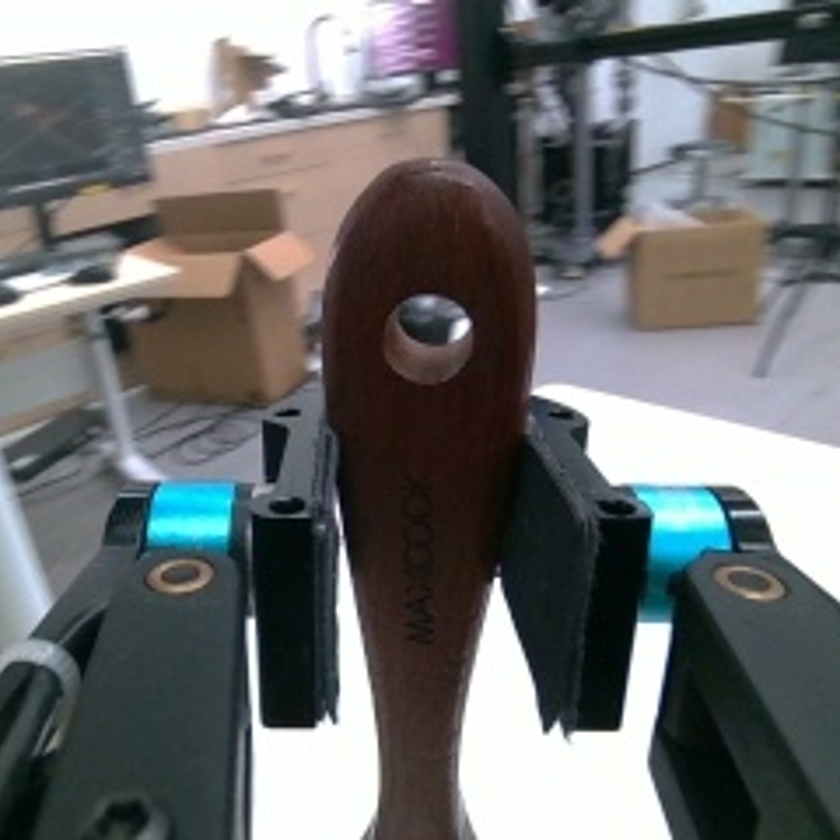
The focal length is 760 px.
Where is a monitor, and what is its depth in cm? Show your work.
Location: (36, 113)
Endpoints: (26, 56), (40, 203)
Apparent size = sqrt((40 - 26)^2 + (203 - 56)^2) = 148 px
Real size: about 32.7 cm
Depth = focal length * real size / apparent size = 760 * 32.7 / 148 = 167.9 cm
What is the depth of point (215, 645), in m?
0.061
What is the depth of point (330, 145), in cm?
325.1
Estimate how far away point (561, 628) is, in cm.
7.9
